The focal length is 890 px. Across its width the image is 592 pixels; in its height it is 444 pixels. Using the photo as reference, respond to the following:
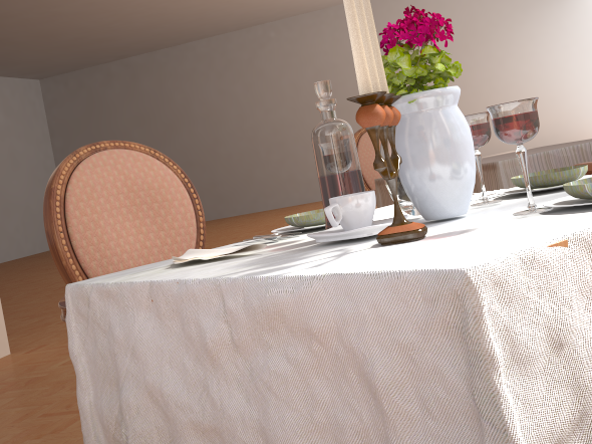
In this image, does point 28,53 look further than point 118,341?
Yes

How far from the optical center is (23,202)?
19284 millimetres

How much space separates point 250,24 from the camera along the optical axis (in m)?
18.9

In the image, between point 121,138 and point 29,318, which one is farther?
point 121,138

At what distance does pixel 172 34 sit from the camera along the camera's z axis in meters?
18.2

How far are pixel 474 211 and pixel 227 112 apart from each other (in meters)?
18.5

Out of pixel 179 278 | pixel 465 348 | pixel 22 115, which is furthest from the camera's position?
pixel 22 115

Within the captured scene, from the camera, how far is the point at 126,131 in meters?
20.2

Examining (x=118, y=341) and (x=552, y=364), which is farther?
(x=118, y=341)

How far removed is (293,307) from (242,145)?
18.7 m

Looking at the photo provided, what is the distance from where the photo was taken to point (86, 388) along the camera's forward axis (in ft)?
4.38

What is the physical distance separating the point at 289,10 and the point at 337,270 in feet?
58.3

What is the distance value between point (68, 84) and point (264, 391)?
67.2 ft

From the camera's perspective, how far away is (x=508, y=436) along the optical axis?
2.48 feet

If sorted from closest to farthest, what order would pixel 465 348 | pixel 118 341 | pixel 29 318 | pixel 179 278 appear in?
pixel 465 348 < pixel 179 278 < pixel 118 341 < pixel 29 318

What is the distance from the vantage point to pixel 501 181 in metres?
3.19

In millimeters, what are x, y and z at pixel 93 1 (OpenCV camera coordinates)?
(-3214, -3503, 13814)

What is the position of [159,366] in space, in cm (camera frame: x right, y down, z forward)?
(-18, 19, 116)

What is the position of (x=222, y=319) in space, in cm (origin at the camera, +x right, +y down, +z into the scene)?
(-9, 11, 104)

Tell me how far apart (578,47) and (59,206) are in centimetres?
1710

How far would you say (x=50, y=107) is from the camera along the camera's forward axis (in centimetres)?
2067

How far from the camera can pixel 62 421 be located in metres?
3.41

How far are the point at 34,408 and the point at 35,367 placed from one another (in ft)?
3.47
